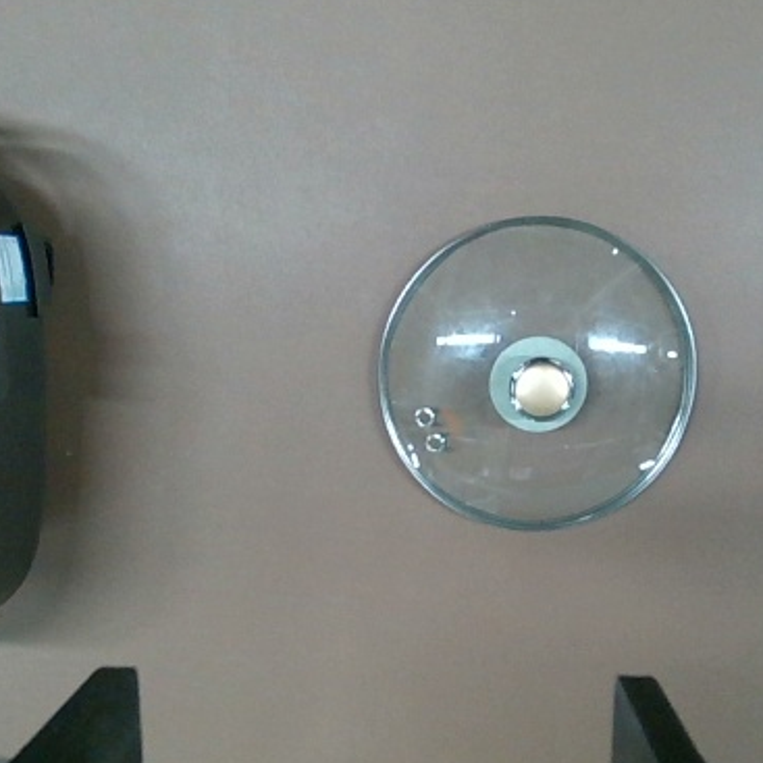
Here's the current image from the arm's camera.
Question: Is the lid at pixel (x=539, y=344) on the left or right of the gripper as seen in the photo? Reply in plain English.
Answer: It's right for the lid at pixel (x=539, y=344).

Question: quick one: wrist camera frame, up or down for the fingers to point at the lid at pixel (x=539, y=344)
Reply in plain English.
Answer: Up, in its own frame.

